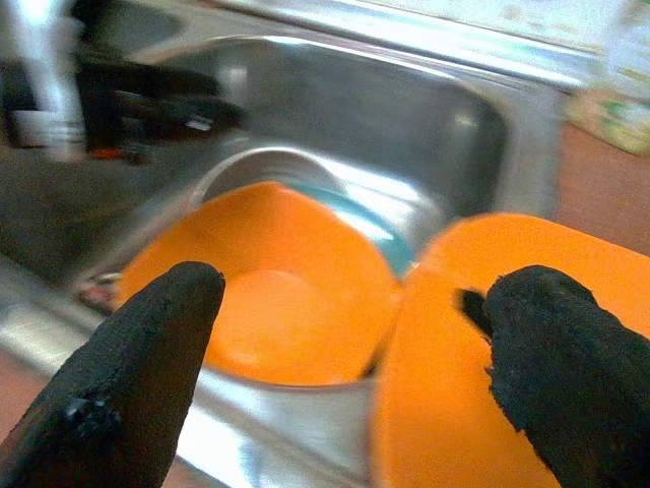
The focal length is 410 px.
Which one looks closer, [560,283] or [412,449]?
[560,283]

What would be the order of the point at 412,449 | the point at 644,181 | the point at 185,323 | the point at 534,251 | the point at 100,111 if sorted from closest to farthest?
the point at 185,323 < the point at 412,449 < the point at 534,251 < the point at 100,111 < the point at 644,181

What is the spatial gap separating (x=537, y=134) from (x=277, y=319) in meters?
0.26

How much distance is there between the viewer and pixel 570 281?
8.7 centimetres

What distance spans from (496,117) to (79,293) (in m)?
0.41

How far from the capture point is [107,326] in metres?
0.07

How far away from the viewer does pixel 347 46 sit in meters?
0.44

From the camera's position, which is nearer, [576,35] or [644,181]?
[644,181]

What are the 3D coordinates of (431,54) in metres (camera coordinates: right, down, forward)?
(0.115, -0.199, 0.439)

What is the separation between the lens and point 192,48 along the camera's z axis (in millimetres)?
438

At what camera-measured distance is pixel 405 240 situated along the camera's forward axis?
1.347 ft

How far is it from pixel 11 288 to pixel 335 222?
0.23 metres

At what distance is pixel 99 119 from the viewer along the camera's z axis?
8.77 inches

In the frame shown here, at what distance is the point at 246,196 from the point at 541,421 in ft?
1.05

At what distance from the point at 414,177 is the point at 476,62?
13.4 cm

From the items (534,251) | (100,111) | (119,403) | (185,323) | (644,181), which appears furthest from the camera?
(644,181)

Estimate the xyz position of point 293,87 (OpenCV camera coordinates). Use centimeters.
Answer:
(-3.7, -17.6, 47.7)

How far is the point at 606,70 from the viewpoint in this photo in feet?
1.06

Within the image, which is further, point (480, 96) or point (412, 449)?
point (480, 96)

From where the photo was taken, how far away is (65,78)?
8.08 inches

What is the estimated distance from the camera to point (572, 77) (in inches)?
15.80

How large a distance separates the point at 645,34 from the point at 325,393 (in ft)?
1.11

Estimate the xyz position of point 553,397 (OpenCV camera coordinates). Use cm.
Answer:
(4.2, 2.9, 7.5)
